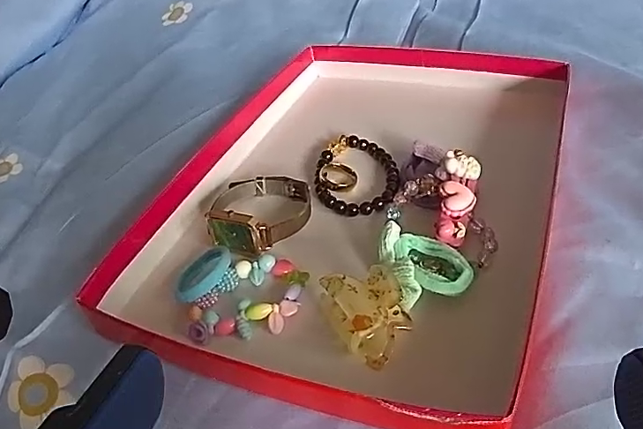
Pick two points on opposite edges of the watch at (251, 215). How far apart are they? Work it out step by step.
Physical size ≈ 6.1 cm
Opposite edges: (207, 223), (310, 206)
Size in the image = √((310 - 207)² + (223 - 206)²) = 104 px
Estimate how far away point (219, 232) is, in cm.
29.0
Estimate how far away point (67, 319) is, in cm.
25.8
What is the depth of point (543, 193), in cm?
29.9
